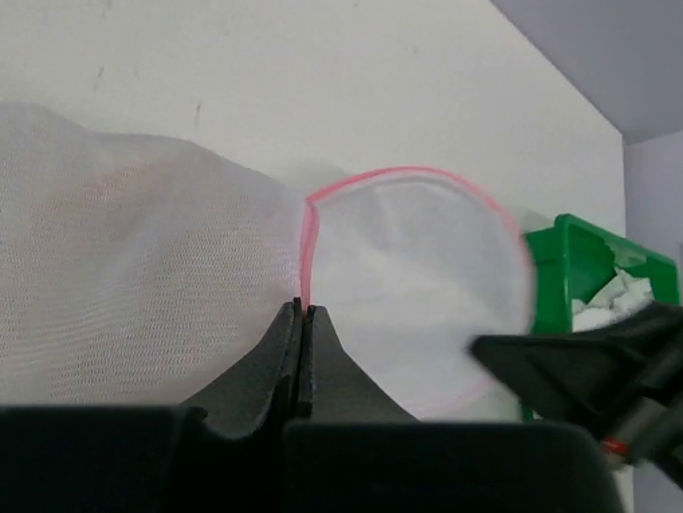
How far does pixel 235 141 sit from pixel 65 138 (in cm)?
11.3

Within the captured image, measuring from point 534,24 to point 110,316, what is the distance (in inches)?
24.68

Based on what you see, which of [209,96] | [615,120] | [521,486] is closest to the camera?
[521,486]

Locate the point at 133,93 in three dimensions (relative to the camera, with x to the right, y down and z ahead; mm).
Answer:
(-129, -101, 320)

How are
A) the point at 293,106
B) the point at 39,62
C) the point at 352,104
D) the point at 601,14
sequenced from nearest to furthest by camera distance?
the point at 39,62 < the point at 293,106 < the point at 352,104 < the point at 601,14

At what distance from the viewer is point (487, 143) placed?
59.0 centimetres

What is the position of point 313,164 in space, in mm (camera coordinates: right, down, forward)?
(-22, -72, 412)

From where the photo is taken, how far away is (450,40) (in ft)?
1.849

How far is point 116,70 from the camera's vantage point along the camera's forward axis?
31.3 centimetres

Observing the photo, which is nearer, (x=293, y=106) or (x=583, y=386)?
(x=583, y=386)

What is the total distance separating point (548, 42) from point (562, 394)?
0.552 meters

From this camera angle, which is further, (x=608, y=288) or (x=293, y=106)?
(x=608, y=288)

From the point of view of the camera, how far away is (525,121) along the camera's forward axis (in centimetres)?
65.7

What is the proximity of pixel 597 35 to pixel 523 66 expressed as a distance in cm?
10.4

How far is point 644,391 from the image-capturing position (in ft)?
0.937

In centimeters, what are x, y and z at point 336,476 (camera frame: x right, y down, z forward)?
(0.0, 1.3, 3.1)

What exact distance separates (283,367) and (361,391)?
0.060ft

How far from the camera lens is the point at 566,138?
73.2 cm

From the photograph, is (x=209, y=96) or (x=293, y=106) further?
(x=293, y=106)

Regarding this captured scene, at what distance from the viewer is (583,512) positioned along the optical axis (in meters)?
0.030

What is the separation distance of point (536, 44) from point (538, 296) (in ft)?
1.157

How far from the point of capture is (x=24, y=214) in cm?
26.9

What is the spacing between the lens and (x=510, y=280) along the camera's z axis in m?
0.339
